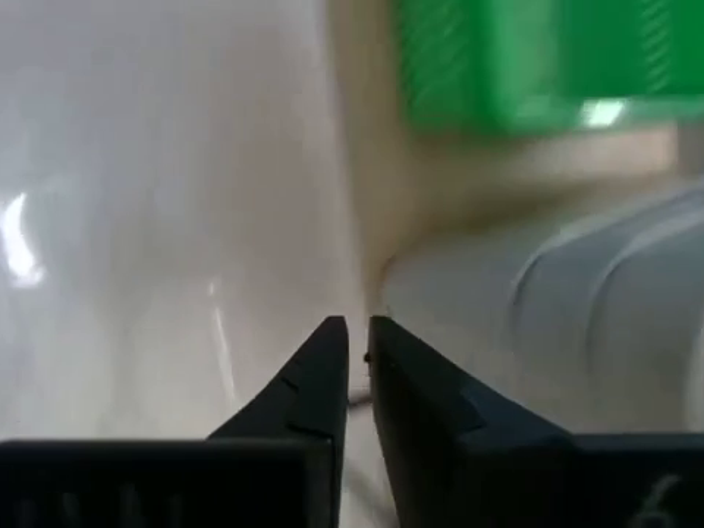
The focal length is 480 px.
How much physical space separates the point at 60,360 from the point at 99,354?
0.071ft

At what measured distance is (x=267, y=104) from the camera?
328mm

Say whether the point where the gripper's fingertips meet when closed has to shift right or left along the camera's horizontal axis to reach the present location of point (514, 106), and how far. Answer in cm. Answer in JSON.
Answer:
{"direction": "right", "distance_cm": 4.8}

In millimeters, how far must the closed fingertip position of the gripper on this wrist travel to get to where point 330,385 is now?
38

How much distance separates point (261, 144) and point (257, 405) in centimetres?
28.7

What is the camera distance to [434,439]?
68 mm

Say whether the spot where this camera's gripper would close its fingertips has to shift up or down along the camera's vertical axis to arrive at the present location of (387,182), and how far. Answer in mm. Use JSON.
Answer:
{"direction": "up", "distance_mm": 54}

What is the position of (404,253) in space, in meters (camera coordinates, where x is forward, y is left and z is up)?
(0.211, -0.022, 0.005)

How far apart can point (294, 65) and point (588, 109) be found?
8.78 inches

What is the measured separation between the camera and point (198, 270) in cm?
31.6

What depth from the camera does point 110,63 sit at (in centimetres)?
28.4

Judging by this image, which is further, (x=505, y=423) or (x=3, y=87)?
(x=3, y=87)

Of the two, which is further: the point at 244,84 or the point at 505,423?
the point at 244,84

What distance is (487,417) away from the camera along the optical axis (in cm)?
6.5

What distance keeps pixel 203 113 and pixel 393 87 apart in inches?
6.21

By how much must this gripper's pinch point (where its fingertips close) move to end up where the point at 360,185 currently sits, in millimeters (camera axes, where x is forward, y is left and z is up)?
(98, 1, 52)

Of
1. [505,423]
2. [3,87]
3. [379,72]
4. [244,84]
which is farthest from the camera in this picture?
[244,84]

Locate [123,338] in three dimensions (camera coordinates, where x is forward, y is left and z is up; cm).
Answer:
(29.9, 14.7, -4.8)

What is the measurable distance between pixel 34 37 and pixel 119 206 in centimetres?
10.7

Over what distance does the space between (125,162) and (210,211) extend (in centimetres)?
6.1

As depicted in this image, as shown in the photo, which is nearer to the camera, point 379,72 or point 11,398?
point 379,72

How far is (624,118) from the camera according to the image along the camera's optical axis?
179 millimetres

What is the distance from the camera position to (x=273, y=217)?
336 millimetres

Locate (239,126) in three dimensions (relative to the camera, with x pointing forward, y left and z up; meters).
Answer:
(0.321, 0.077, 0.093)

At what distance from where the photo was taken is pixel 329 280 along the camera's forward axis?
14.11 inches

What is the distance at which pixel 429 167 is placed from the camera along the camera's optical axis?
0.22 m

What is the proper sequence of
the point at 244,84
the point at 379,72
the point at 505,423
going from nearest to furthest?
the point at 505,423
the point at 379,72
the point at 244,84
